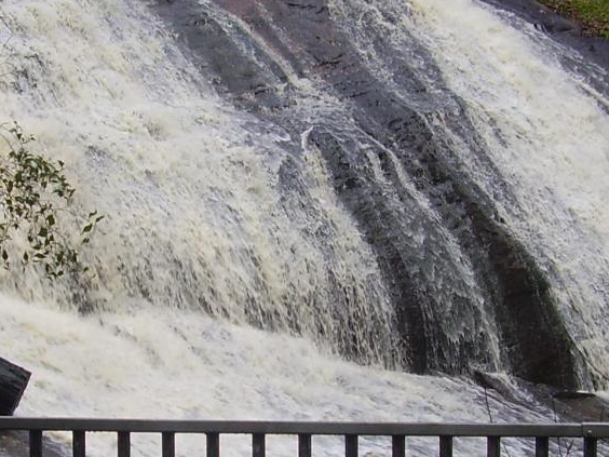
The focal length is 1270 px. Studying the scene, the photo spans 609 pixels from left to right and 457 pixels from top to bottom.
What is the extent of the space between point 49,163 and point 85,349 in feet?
11.5

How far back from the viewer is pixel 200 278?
11.5 metres

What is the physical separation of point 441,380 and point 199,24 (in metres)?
5.82

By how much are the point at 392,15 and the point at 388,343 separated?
6362 mm

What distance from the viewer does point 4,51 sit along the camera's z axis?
12791 millimetres

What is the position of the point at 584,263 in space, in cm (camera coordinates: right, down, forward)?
(289, 36, 1338)

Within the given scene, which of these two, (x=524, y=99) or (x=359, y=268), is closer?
(x=359, y=268)

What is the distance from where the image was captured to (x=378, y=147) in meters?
13.7

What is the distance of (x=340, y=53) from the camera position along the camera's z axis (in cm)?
1565

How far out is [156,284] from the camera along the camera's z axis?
11259 millimetres

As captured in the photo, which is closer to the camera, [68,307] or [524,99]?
[68,307]

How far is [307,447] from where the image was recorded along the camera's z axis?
11.8 ft

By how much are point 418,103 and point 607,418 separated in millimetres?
5108

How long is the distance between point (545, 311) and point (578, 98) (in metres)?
4.32

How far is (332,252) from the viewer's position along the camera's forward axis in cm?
1233

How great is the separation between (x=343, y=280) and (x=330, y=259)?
0.25 meters

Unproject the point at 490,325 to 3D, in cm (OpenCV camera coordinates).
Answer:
(179, 94, 1243)

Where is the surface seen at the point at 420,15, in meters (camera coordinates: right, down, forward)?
(1.54, -2.84, 17.12)

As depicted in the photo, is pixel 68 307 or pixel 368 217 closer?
pixel 68 307

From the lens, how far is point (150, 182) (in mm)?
12031

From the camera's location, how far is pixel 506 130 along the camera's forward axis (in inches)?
582

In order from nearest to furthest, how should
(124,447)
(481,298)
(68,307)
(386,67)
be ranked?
(124,447) → (68,307) → (481,298) → (386,67)

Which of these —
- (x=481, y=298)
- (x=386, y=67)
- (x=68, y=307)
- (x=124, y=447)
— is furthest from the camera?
(x=386, y=67)
